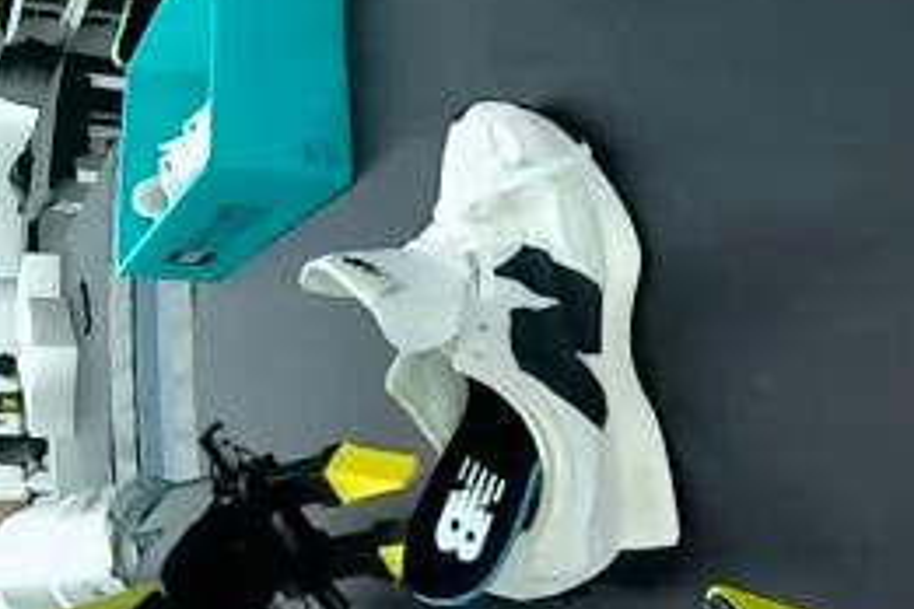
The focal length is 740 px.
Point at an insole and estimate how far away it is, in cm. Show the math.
Pixel: (474, 505)
Endpoints: (430, 600), (517, 416)
Size in the image = √((517 - 430)² + (600 - 416)²) = 204 px
True size ≈ 10.0 cm
Distance from the camera = focal length · true size / size in the image = 740 · 10.0 / 204 = 36.3 cm
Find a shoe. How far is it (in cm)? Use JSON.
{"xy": [506, 309], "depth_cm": 36.2}
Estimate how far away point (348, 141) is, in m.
0.66
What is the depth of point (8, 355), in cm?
372.9
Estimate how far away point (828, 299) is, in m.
0.30
